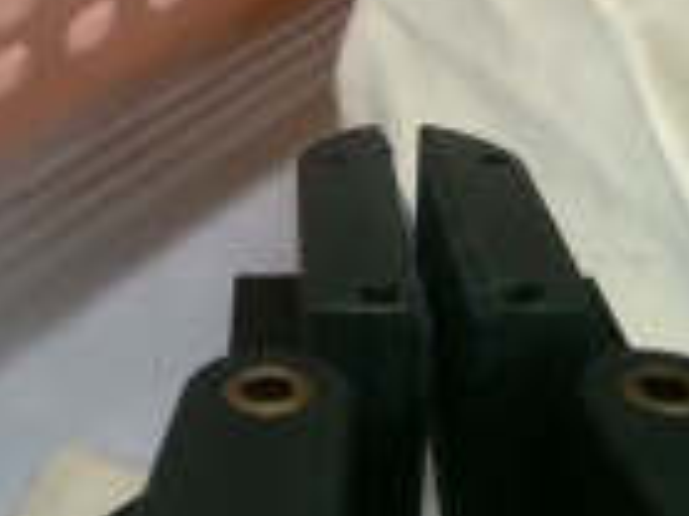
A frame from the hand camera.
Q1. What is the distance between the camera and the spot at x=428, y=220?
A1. 9.8 centimeters from the camera.

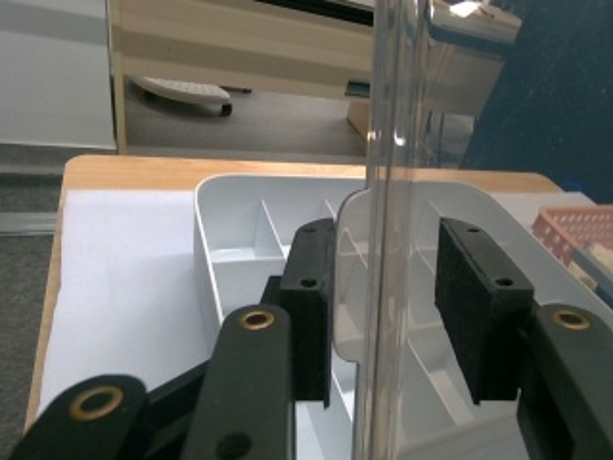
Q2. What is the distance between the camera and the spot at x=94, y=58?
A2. 124.5 centimeters from the camera.

